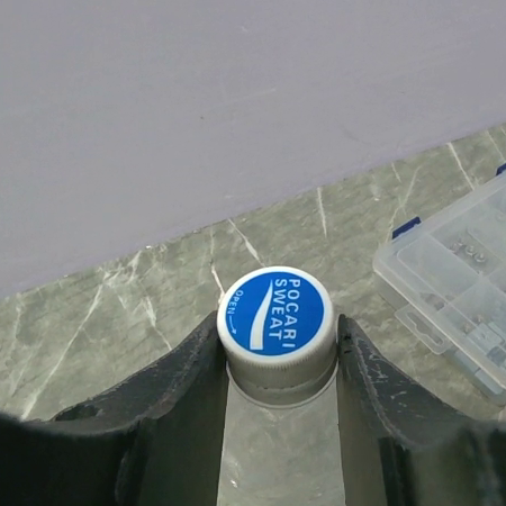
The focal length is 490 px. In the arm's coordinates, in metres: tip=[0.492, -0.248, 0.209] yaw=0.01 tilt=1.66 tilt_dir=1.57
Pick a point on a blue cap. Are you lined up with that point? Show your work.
Blue cap: pixel (277, 317)
Going straight down, the gripper lands at: (288, 326)
Offset right in the image ≈ 0.001 m
Offset up in the image ≈ -0.017 m
Image right, in the arm's axes = (cos(yaw), sin(yaw)) = (cos(0.01), sin(0.01)) = (1.000, 0.010)
Image up, in the arm's axes = (-sin(yaw), cos(yaw)) = (-0.010, 1.000)
Move = offset right × image right + offset up × image up = 0.001 × (1.000, 0.010) + (-0.017) × (-0.010, 1.000) = (0.001, -0.017) m
New position = tip + move = (0.492, -0.248) + (0.001, -0.017) = (0.493, -0.265) m
Length of the move = √(0.001² + (-0.017)²) = 0.017 m
Lined up (within 0.02 m)? 0.017 < 0.02, so yes
